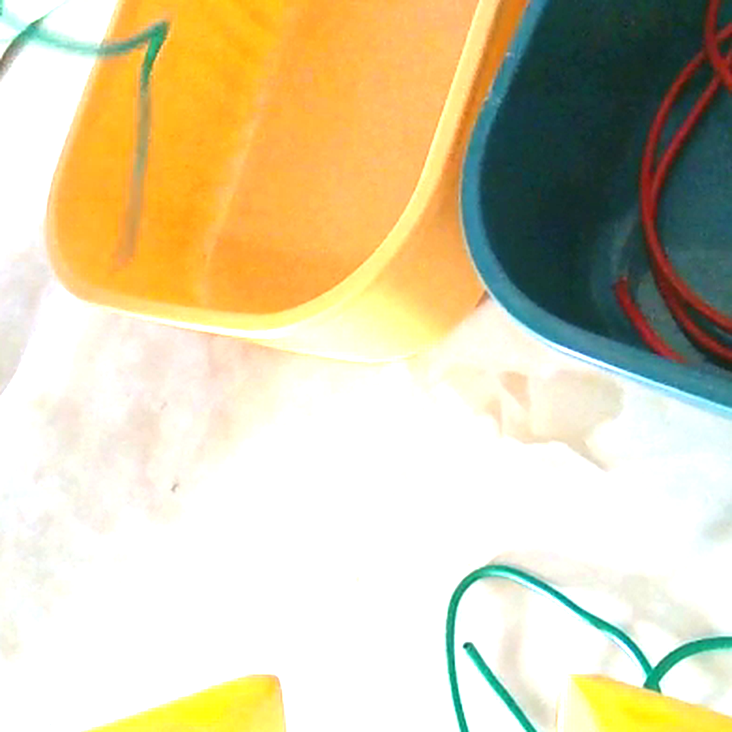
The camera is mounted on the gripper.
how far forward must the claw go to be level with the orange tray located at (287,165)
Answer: It's 24.4cm.
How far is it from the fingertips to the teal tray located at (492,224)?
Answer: Something like 11.6cm.
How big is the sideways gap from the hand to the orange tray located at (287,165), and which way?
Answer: 5.2cm left or so.
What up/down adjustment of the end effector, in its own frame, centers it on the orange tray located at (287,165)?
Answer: Target offset 4.1cm up.
